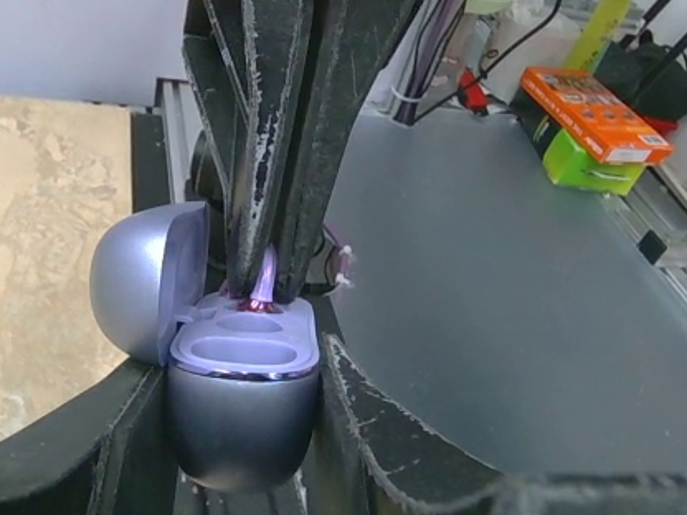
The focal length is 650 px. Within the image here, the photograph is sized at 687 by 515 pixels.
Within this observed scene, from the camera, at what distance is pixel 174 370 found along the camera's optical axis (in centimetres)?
11.0

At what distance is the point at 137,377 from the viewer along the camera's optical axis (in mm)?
106

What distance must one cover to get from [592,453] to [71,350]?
15.78 inches

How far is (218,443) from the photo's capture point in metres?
0.108

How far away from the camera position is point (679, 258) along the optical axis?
2.420 ft

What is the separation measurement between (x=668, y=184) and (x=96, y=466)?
92.8cm

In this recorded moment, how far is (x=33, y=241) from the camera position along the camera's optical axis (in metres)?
0.513

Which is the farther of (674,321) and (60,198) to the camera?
(674,321)

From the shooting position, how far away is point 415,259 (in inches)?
24.63

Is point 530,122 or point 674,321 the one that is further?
point 530,122

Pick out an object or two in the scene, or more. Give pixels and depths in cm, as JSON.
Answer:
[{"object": "lilac charging case", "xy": [243, 406], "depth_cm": 10.6}]

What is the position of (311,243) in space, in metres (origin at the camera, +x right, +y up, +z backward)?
(-0.007, 0.003, -0.141)

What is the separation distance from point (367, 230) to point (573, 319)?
0.692 ft

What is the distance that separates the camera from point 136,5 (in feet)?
2.186

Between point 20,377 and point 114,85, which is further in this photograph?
point 114,85

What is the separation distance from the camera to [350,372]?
0.116m

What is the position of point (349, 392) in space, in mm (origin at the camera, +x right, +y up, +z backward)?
(1, -21, -104)

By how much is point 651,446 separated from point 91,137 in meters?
0.579
